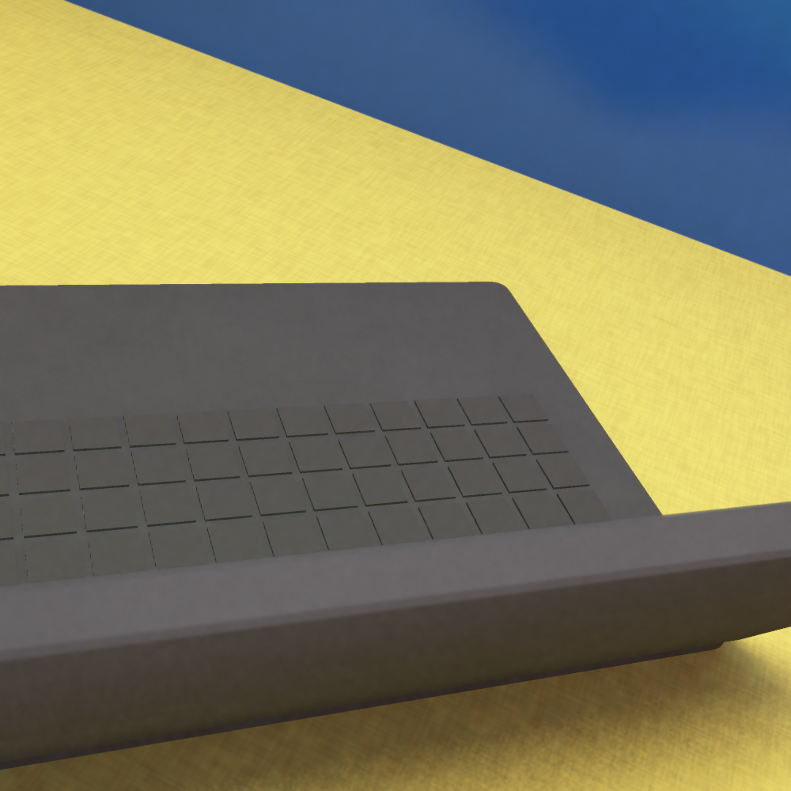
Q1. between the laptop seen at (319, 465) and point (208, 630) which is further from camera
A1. The laptop seen at (319, 465).

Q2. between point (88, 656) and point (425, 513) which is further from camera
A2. Point (425, 513).

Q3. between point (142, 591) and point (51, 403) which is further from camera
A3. Point (51, 403).

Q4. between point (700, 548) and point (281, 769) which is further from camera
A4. Point (281, 769).

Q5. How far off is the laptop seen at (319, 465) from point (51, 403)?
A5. 3.9 inches.

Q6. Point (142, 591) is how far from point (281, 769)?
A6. 8.0 inches.

